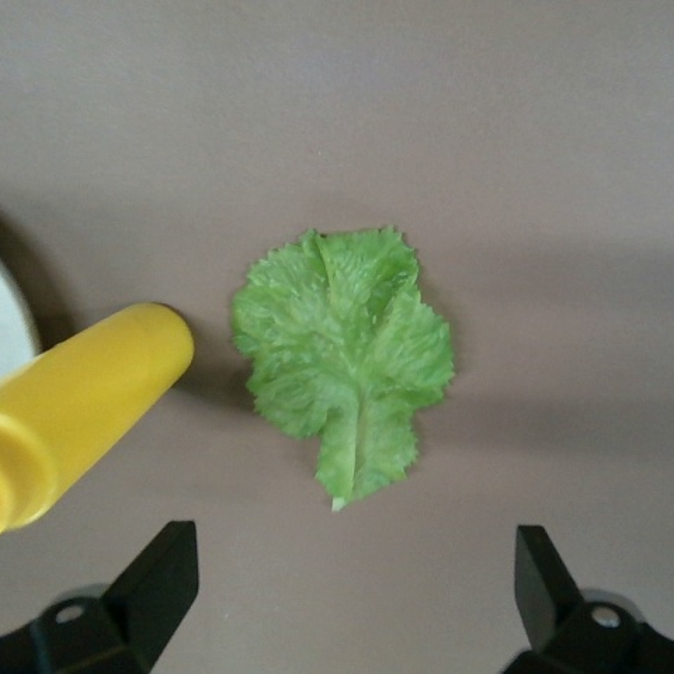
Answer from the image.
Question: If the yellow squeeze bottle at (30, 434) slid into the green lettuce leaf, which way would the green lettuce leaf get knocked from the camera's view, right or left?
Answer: right

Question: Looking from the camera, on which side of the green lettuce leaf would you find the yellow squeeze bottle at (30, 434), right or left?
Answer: left

